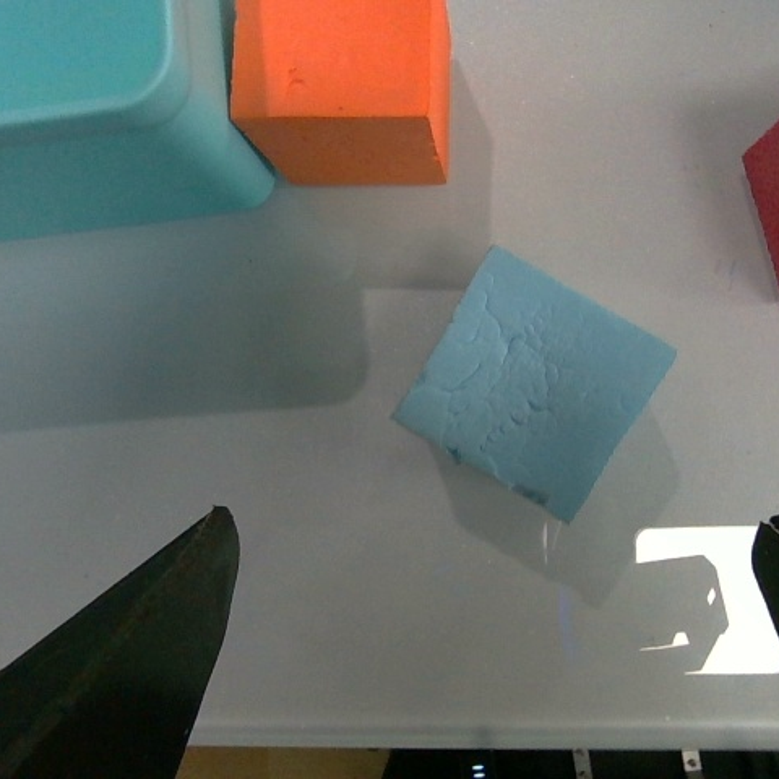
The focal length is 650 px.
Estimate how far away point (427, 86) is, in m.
0.189
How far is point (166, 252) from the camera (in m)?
0.263
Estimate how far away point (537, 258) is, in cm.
24.8
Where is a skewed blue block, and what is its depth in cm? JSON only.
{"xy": [536, 390], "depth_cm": 18.3}
